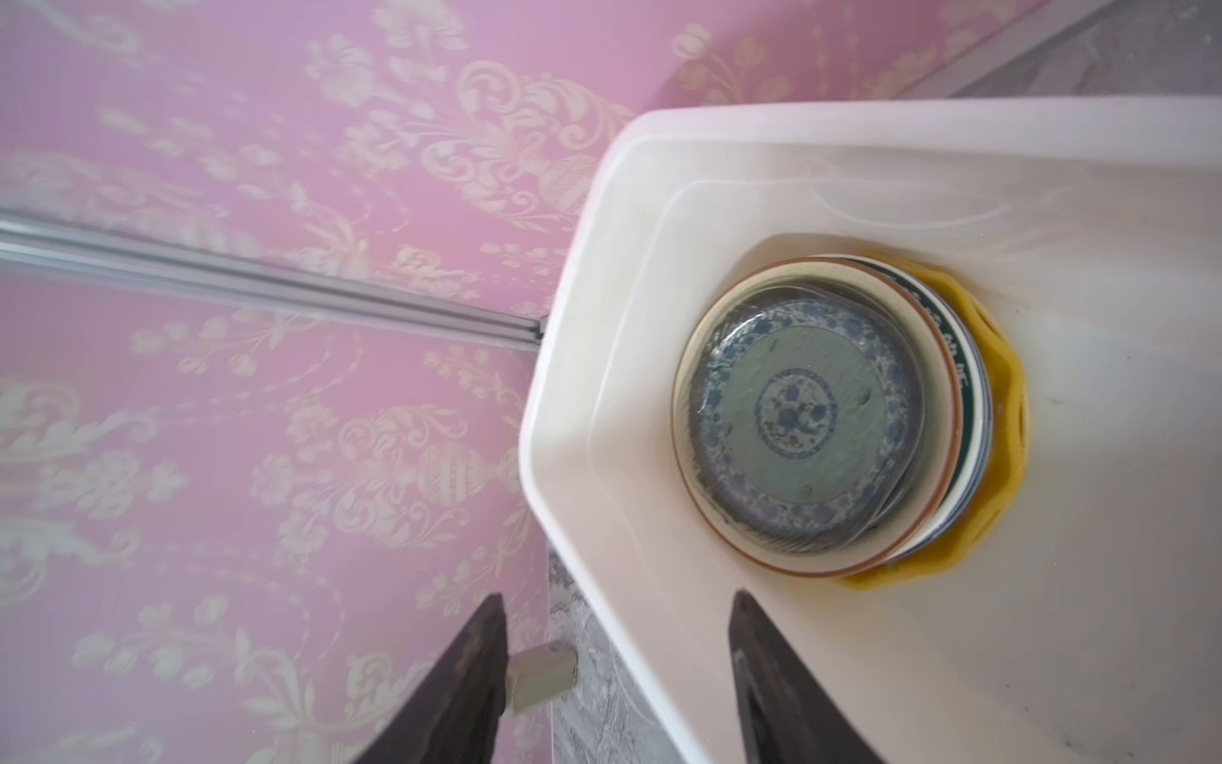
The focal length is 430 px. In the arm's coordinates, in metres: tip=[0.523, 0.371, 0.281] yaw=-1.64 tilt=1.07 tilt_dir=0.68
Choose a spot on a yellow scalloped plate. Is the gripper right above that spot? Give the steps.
Yellow scalloped plate: pixel (944, 552)
Where the gripper would land: (913, 539)
Offset right in the picture: about 0.005 m
Offset up in the picture: about -0.008 m
Picture right, in the arm's axes = (cos(yaw), sin(yaw)) = (cos(-1.64), sin(-1.64)) = (-0.069, -0.998)
Picture up, in the arm's axes = (-sin(yaw), cos(yaw)) = (0.998, -0.069)
Move = offset right * picture right + offset up * picture up = 0.005 * (-0.069, -0.998) + (-0.008) * (0.998, -0.069) = (-0.008, -0.004) m
New position = tip + move = (0.523, 0.371) + (-0.008, -0.004) = (0.515, 0.367) m
Distance to move = sqrt((-0.008)^2 + (-0.004)^2) = 0.009 m
Lined up (within 0.02 m)? 0.009 < 0.02, so yes
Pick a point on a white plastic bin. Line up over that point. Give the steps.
White plastic bin: pixel (1050, 654)
Where the gripper would land: (913, 539)
Offset right in the picture: about 0.031 m
Offset up in the picture: about -0.055 m
Picture right, in the arm's axes = (cos(yaw), sin(yaw)) = (cos(-1.64), sin(-1.64)) = (-0.069, -0.998)
Picture up, in the arm's axes = (-sin(yaw), cos(yaw)) = (0.998, -0.069)
Move = offset right * picture right + offset up * picture up = 0.031 * (-0.069, -0.998) + (-0.055) * (0.998, -0.069) = (-0.057, -0.027) m
New position = tip + move = (0.523, 0.371) + (-0.057, -0.027) = (0.466, 0.344) m
Distance to move = sqrt((-0.057)^2 + (-0.027)^2) = 0.063 m
Lined up already (within 0.02 m)? 0.063 >= 0.02, so no
